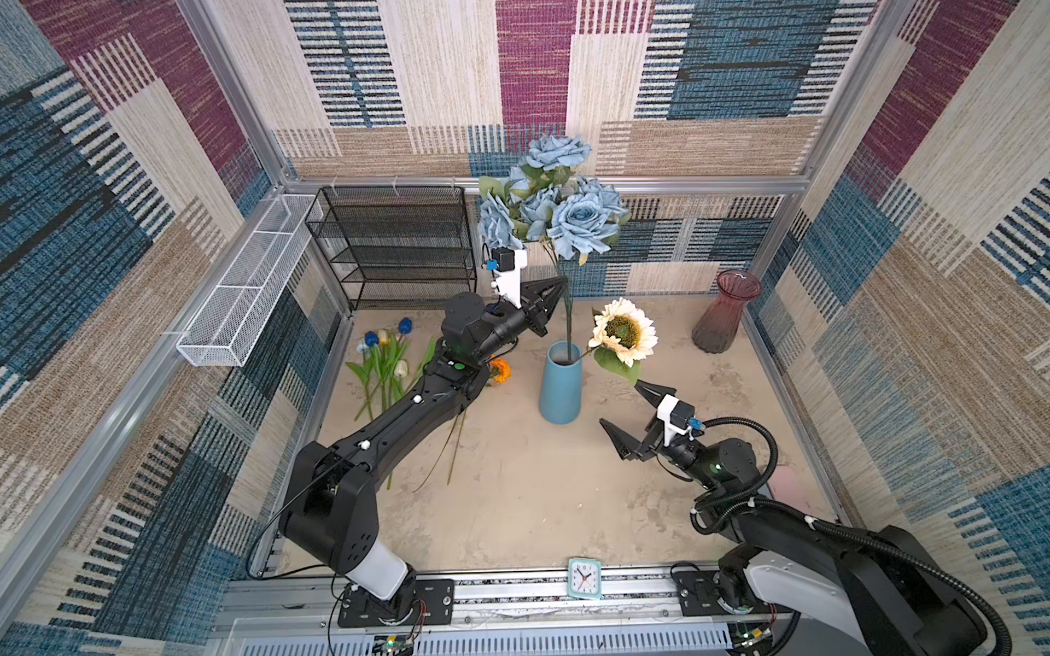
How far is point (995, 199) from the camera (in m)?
0.59
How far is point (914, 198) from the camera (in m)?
0.72
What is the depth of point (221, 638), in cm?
71.8
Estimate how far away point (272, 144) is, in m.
0.89
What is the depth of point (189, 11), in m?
0.70
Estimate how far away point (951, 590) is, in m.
0.40
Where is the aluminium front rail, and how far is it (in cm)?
(634, 616), 73.7 cm
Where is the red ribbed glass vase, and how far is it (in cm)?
(716, 332), 106.9 cm
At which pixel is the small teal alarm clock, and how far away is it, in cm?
(583, 575), 75.7 cm
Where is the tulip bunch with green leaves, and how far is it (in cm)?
(382, 363), 106.6 cm
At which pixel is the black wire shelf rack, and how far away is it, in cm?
(388, 248), 112.1 cm
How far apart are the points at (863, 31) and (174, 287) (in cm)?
129.9
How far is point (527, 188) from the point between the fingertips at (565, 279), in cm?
16.4
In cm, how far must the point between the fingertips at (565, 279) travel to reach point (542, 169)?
18.4
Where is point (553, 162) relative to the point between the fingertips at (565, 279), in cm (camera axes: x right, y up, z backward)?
-2.8, 14.8, 12.3
